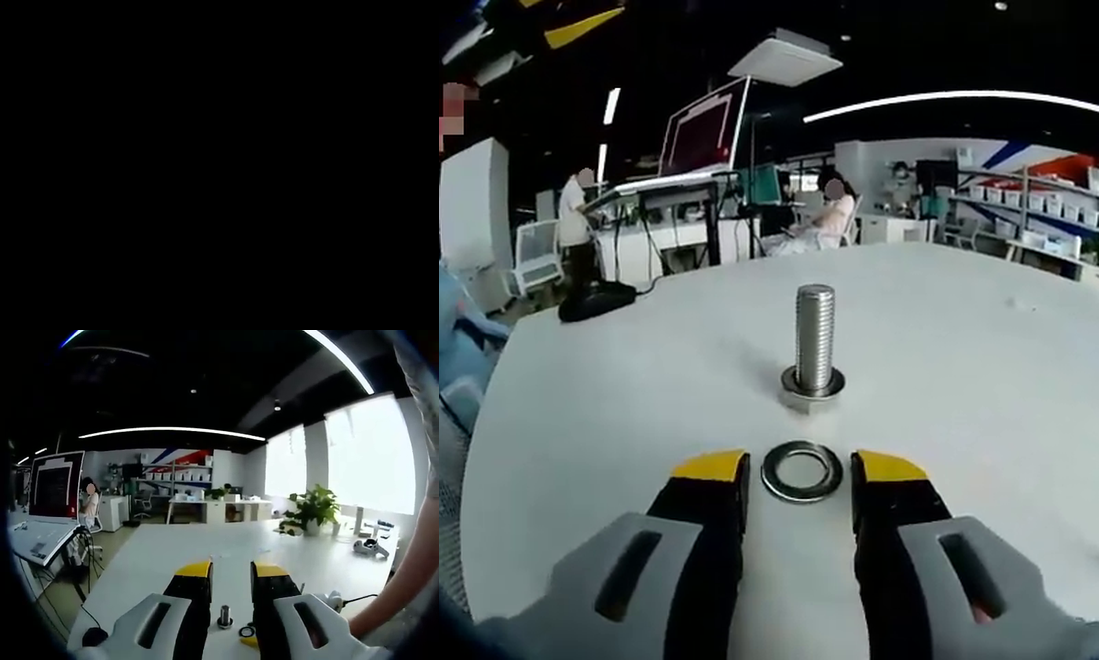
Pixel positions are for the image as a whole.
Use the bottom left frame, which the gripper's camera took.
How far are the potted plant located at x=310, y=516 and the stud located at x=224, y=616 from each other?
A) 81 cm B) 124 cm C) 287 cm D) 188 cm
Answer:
A
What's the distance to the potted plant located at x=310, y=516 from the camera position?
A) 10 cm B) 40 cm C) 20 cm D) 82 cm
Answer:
D
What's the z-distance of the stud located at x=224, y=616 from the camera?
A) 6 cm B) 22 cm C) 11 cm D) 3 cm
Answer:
B
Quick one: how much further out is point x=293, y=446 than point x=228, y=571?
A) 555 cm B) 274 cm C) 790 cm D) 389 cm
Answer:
B
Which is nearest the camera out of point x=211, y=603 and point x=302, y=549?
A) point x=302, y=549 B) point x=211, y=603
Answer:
B
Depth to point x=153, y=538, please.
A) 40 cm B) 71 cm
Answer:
B
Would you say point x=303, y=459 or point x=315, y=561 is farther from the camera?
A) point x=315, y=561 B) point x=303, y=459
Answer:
B
